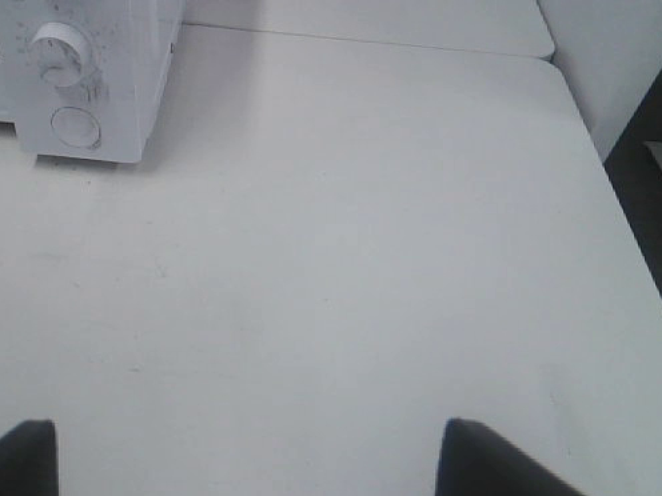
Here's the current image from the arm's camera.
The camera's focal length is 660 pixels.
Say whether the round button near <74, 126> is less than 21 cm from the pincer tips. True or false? False.
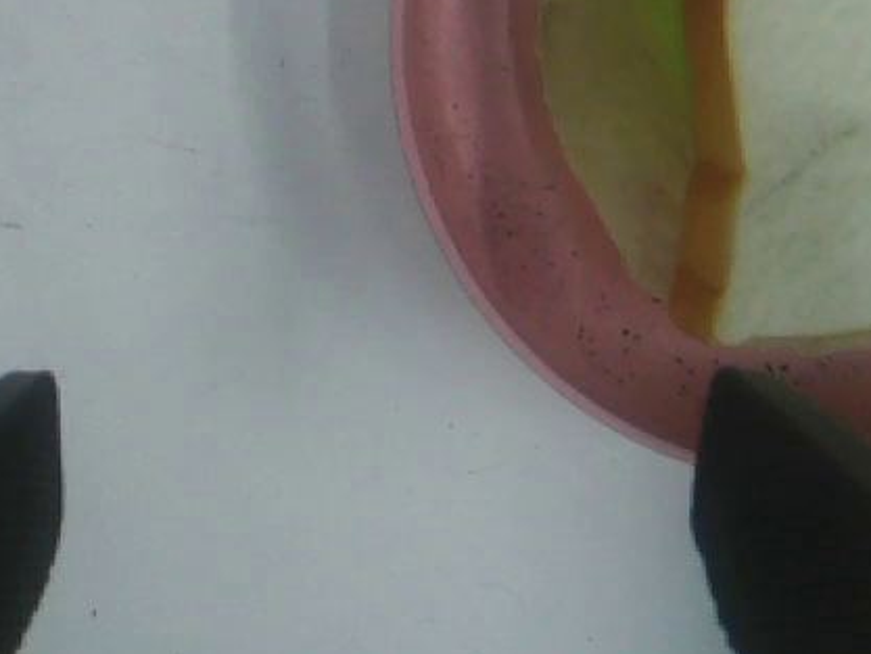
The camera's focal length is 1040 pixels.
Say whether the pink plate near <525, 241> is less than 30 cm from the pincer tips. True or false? True.
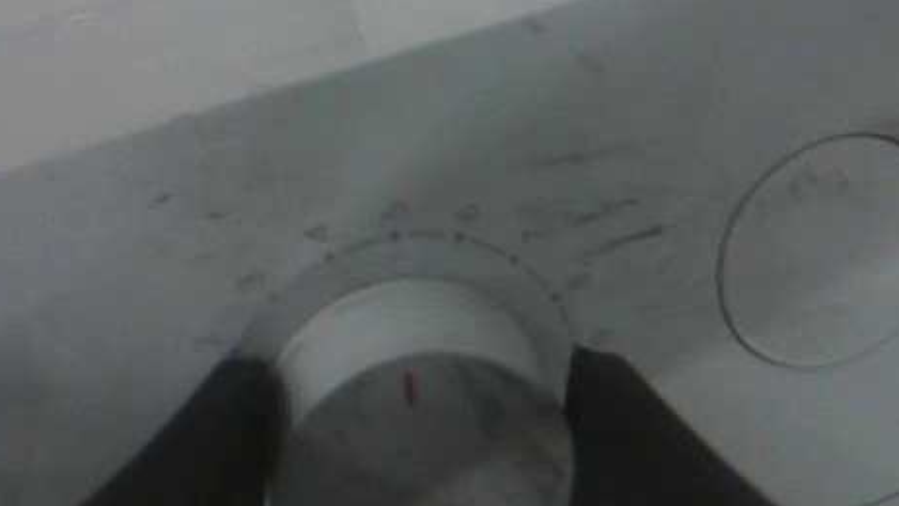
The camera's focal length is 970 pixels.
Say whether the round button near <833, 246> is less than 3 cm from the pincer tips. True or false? False.
